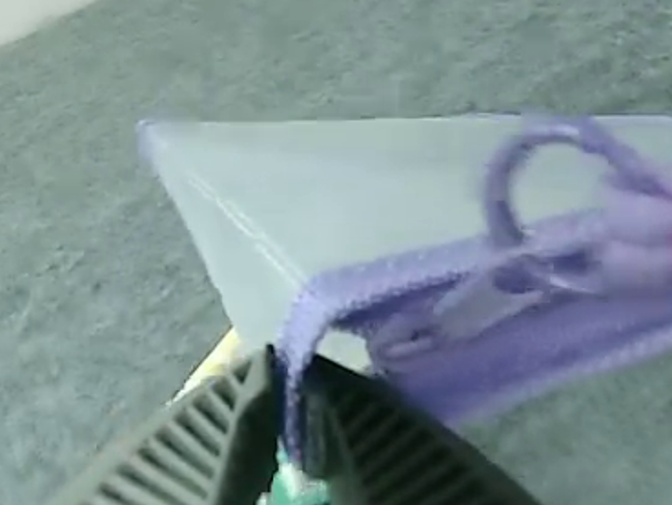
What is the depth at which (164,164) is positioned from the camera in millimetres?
354

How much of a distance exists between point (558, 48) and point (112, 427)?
24.4 cm

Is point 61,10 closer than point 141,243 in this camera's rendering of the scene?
No

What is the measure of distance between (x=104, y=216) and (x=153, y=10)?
155mm

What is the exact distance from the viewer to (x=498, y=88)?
13.87 inches

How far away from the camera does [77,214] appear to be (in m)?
0.345

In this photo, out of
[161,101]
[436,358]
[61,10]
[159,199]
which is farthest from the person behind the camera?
[61,10]

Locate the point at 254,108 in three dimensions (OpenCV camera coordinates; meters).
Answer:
(-0.037, -0.065, 0.372)

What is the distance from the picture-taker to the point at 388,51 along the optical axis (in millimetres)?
382

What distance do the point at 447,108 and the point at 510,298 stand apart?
0.779 feet

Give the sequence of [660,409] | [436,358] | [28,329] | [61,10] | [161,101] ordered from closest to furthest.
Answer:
[436,358] → [660,409] → [28,329] → [161,101] → [61,10]

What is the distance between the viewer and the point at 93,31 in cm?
44.0

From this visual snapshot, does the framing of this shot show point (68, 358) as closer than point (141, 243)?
Yes

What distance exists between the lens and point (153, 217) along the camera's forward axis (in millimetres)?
337

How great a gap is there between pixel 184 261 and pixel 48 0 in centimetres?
21.8

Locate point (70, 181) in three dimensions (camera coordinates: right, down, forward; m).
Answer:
(-0.116, -0.031, 0.361)

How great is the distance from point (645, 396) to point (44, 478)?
189 millimetres

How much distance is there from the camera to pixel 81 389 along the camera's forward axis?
0.286m

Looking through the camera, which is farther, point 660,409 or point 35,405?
point 35,405

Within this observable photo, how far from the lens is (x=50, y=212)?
349 mm

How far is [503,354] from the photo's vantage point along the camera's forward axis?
0.416ft

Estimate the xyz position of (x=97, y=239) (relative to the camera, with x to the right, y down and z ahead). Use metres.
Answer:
(-0.096, -0.005, 0.333)
